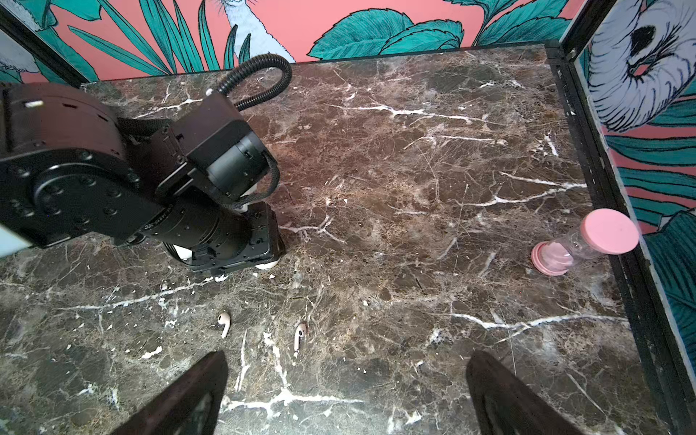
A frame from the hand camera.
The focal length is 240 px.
the earbuds seen at (224, 321) distance to camera ... 36 cm
range the pink hourglass seen at (586, 241) to the earbuds seen at (224, 321) ... 45 cm
the surface at (98, 73) depth beyond the pink hourglass seen at (586, 241) ... 41 cm
viewer distance to the surface at (500, 227) ... 35 cm
the surface at (550, 93) depth (from camera) ... 43 cm
